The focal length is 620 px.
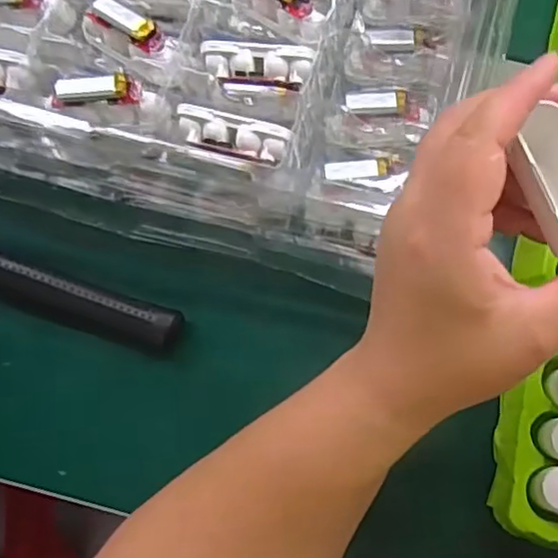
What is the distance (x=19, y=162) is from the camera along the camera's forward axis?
38.3 centimetres

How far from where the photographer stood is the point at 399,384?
0.801 feet

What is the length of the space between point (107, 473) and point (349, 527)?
15.0 centimetres

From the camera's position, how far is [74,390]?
38.9cm

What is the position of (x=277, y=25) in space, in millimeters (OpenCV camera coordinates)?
(2, -143, 364)

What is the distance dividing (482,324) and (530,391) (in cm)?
13.0

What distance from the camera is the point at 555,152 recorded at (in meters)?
0.248

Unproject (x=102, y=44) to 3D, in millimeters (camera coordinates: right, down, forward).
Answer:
(-93, -128, 371)

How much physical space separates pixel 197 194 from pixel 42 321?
123mm

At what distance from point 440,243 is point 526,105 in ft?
0.195

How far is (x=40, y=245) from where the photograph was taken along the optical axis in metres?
0.412

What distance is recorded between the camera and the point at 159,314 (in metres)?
0.380

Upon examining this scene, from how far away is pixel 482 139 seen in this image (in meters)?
0.214

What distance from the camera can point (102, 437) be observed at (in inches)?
14.95

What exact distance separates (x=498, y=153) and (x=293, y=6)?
180 millimetres

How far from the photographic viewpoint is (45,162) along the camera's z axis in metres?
0.379

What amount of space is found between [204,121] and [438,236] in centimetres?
16.4

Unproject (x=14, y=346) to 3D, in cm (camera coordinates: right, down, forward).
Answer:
(-15.3, 4.2, 39.9)
